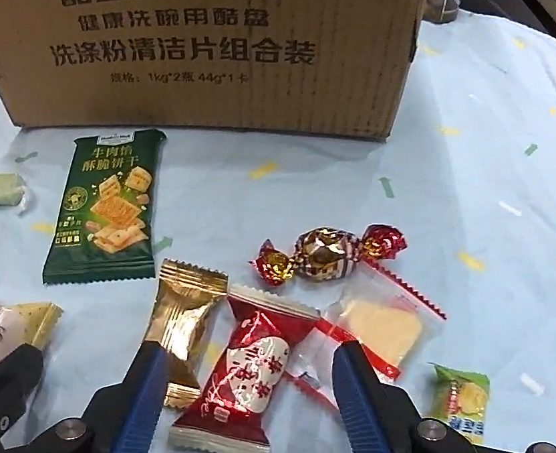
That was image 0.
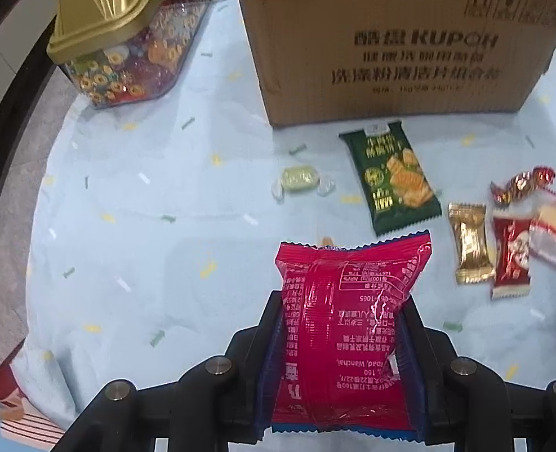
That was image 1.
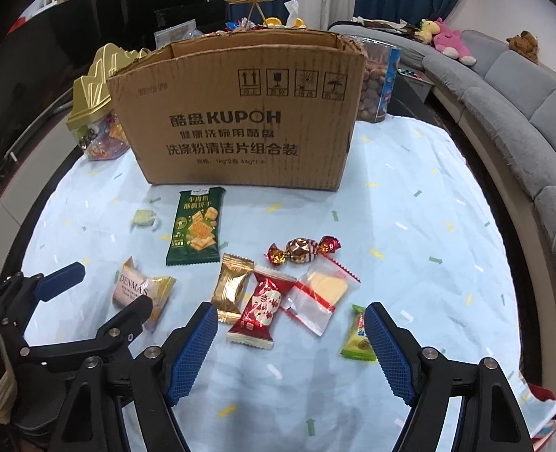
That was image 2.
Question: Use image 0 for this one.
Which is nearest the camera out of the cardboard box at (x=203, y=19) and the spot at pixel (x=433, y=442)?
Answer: the spot at pixel (x=433, y=442)

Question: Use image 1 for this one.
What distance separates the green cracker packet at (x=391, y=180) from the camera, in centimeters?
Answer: roughly 24.0 centimeters

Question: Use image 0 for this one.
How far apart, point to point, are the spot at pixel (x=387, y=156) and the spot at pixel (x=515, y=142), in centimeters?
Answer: roughly 9.8 centimeters

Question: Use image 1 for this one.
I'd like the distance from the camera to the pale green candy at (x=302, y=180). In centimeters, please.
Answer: roughly 25.4 centimeters

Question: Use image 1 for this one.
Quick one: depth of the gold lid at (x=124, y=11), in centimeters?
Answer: roughly 23.8 centimeters

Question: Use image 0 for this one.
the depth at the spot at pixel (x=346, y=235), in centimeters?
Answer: roughly 16.5 centimeters

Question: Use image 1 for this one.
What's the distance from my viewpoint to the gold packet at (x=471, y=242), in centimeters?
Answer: roughly 21.4 centimeters

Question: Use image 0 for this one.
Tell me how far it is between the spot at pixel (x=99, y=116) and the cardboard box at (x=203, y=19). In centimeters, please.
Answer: roughly 9.0 centimeters

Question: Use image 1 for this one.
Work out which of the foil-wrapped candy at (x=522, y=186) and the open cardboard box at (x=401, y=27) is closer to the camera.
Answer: the open cardboard box

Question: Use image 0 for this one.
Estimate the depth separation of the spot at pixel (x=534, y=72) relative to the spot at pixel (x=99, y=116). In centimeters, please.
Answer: roughly 7.1 centimeters

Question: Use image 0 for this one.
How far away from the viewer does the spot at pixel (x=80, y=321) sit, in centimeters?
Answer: roughly 15.6 centimeters

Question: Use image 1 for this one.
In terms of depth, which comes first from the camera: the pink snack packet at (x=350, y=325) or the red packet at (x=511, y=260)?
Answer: the pink snack packet

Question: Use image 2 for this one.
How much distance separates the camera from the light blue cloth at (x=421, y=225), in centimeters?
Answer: roughly 22.0 centimeters

